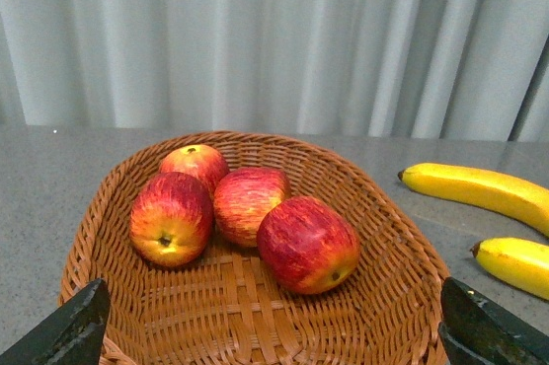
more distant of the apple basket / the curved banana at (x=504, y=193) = curved banana
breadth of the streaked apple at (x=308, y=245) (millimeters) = 71
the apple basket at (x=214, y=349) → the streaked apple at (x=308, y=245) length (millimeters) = 91
